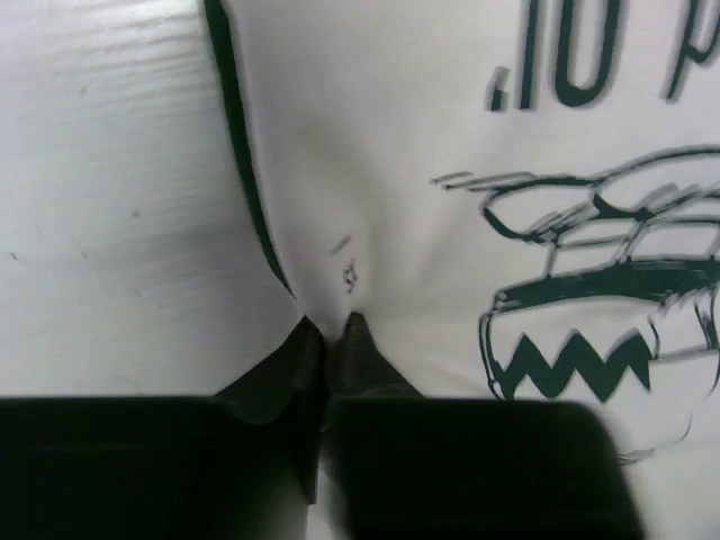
Question: Which of the two, the surface at (642, 494) or the surface at (186, 270), is further from the camera?
Answer: The surface at (642, 494).

Question: How far is the surface at (420, 246) from where the picture was taken? Round it. Don't use digits.
Answer: Six inches.

Question: Where along the depth axis is the surface at (435, 331), counting from the camera? Round it. Don't use digits.
Answer: Seven inches.

